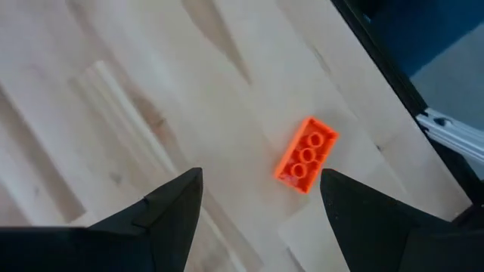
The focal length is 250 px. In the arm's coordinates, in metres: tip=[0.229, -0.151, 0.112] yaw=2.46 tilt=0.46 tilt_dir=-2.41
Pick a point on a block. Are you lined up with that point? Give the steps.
Block: at (307, 153)
Where the gripper would land: (244, 171)
Error right in the image ≈ 0.058 m
Error up in the image ≈ 0.016 m
Image right, in the arm's axes = (cos(yaw), sin(yaw)) = (cos(2.46), sin(2.46)) = (-0.777, 0.630)
Image up, in the arm's axes = (-sin(yaw), cos(yaw)) = (-0.630, -0.777)
Move = error right × image right + error up × image up = 0.058 × (-0.777, 0.630) + 0.016 × (-0.630, -0.777) = (-0.055, 0.024) m
Target = tip + move = (0.229, -0.151) + (-0.055, 0.024) = (0.174, -0.127) m
Distance to move = √((-0.055)² + 0.024²) = 0.060 m
Lined up (within 0.02 m)? 0.060 ≥ 0.02, so no
